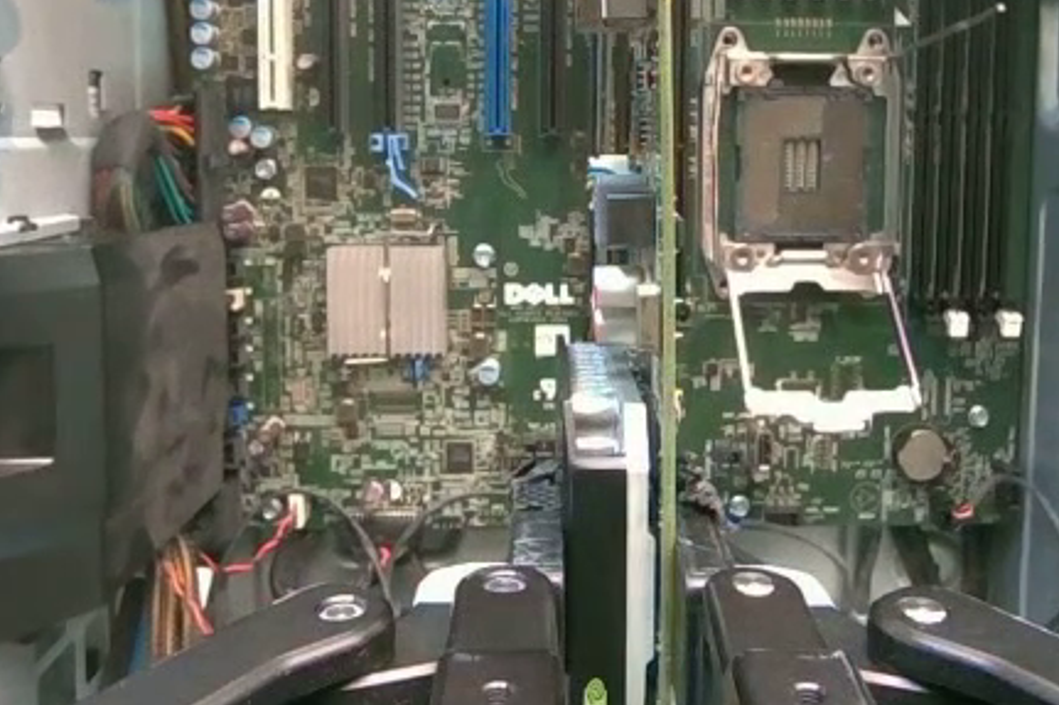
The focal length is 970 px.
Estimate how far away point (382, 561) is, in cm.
37.4
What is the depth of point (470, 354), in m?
0.373
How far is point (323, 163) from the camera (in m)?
0.366
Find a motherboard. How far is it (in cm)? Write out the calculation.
Position in the image: (416, 131)
Edges: (200, 120), (1025, 120)
Apparent size = 1025 − 200 = 825 px
Actual size ≈ 31.0 cm
Distance = focal length × actual size ÷ apparent size = 970 × 31.0 ÷ 825 = 36.4 cm
